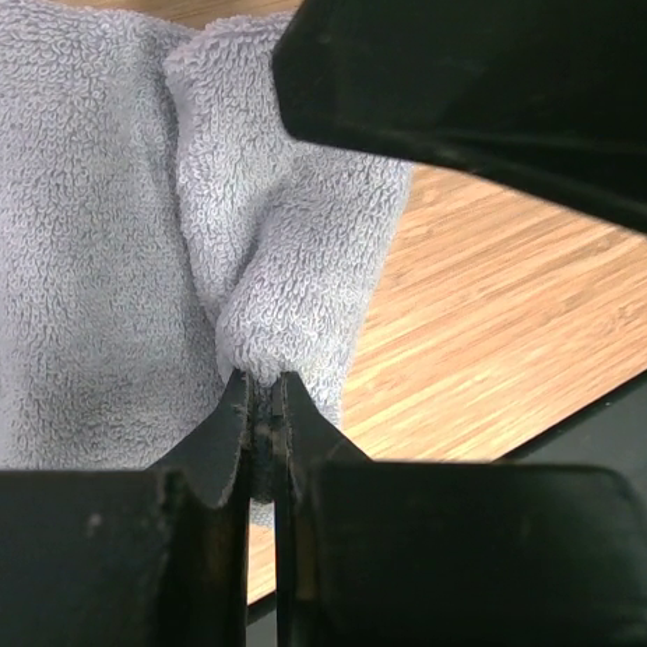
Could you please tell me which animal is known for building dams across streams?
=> The beaver is known for building dams across streams.
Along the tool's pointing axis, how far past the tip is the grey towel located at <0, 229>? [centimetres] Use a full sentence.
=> Measured along the approach axis, the fingertips are short of the grey towel located at <0, 229> by 1.7 cm.
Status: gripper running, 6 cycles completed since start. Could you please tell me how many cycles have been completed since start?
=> 6 cycles have been completed since start.
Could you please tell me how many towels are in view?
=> There is one towel in view.
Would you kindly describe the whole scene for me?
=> A light grey terry towel lies on a light wooden surface with a striped grain. Dark gripper fingers reach in from the bottom and appear to be pinching the fabric, while another large dark shape covers the upper right. A dark grey area is visible beyond the edge of the wood.
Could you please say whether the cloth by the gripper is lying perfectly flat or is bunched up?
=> Bunched up at the gripper
